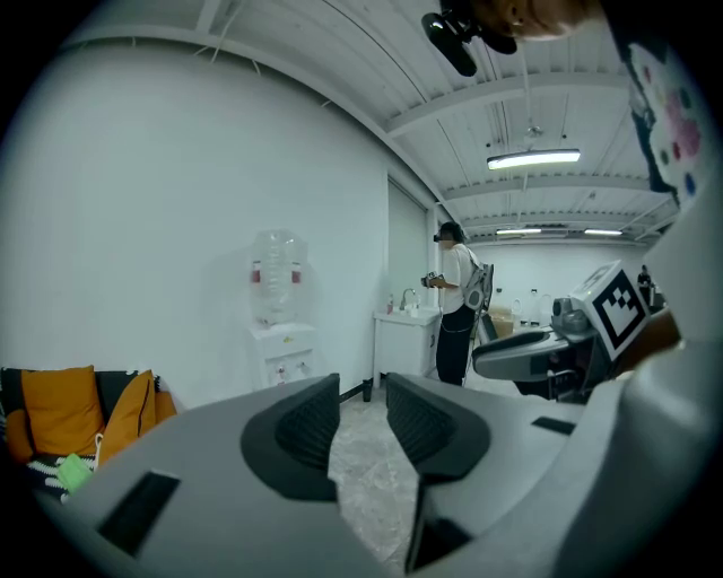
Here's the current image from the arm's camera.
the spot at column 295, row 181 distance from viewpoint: 3.3 feet
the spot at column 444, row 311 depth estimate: 4.7 feet
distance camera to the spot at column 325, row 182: 3.9 feet
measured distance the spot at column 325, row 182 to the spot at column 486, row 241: 16.6 feet
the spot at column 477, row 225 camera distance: 12.6 feet
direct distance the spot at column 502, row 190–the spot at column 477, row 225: 6.0 feet
